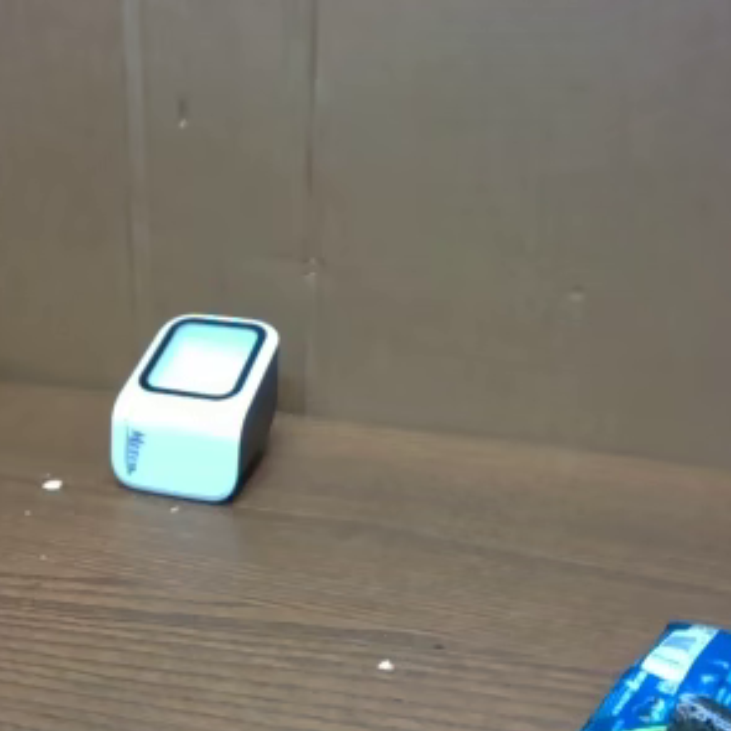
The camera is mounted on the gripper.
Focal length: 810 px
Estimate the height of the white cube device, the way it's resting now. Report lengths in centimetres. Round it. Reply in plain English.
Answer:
It's 9 centimeters tall.
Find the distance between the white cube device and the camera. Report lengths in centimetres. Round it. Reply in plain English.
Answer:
Somewhere near 51 centimeters.
